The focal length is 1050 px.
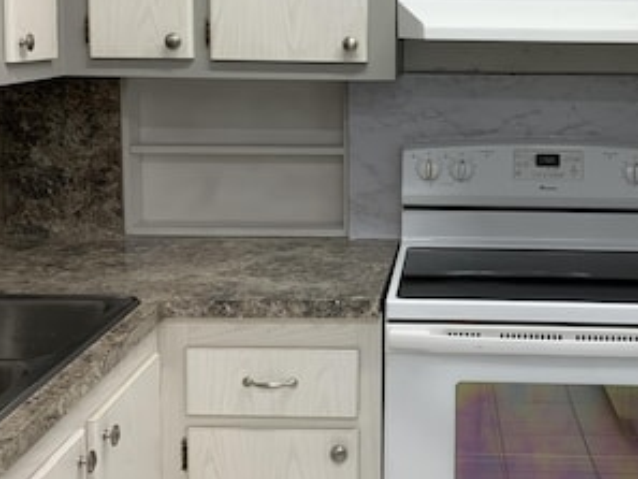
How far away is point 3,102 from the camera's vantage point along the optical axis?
112 inches

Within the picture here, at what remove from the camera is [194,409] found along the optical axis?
2292 millimetres

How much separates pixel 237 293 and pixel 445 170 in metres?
0.68

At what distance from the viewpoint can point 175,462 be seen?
2321mm

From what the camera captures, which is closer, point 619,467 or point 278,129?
point 619,467

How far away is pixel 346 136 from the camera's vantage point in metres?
2.74

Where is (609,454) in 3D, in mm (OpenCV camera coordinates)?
(605, 448, 2190)

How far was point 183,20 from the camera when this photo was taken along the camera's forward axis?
2.43 meters

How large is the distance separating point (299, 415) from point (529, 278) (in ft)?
1.94

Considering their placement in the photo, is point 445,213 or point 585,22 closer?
point 585,22

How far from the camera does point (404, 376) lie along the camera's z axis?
2203 millimetres

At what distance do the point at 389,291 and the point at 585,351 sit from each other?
435 mm

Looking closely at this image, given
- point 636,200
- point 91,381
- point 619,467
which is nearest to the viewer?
point 91,381

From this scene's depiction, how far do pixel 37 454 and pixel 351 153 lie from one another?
129 cm

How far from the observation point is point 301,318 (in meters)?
2.23

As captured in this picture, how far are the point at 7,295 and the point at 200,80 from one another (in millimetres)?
785

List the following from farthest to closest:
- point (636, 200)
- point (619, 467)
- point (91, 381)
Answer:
1. point (636, 200)
2. point (619, 467)
3. point (91, 381)

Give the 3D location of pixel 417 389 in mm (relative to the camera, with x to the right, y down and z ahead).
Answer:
(206, 309, 2202)

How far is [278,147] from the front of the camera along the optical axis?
9.11 feet

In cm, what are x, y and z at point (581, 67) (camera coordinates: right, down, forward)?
(67, -44, 261)

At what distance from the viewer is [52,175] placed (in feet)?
9.36

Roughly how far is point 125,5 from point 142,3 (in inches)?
1.6
